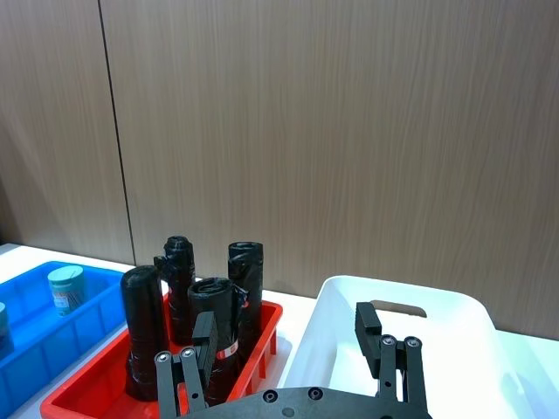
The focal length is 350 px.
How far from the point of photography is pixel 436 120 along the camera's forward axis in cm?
48.8

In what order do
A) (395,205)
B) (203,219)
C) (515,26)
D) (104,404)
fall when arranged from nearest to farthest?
1. (104,404)
2. (515,26)
3. (395,205)
4. (203,219)

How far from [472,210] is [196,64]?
0.496m

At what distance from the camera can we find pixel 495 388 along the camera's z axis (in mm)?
344

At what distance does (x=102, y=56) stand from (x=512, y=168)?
0.697 meters

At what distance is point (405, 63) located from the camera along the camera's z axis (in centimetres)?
47.7

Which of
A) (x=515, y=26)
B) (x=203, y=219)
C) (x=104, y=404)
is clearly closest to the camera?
(x=104, y=404)

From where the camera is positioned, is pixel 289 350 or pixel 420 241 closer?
pixel 289 350

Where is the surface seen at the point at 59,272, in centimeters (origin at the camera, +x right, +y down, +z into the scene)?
(-34.0, 9.8, 53.2)

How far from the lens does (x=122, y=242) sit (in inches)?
28.82

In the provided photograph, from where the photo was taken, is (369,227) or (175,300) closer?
(175,300)

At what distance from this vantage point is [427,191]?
1.722 ft

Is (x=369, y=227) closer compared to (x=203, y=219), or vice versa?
(x=369, y=227)

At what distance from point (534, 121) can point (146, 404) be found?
607 millimetres

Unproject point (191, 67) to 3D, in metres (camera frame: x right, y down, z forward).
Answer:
(-0.145, -0.240, 0.577)

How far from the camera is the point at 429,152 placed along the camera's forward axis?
0.506 m

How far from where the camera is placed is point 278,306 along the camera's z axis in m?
0.486

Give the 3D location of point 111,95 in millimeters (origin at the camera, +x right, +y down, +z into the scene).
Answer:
(-311, -214, 638)

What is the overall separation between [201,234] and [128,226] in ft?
0.555

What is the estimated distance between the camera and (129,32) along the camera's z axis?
0.591 meters

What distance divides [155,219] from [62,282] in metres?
0.211

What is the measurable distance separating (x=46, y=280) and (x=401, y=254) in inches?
23.84

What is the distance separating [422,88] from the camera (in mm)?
481
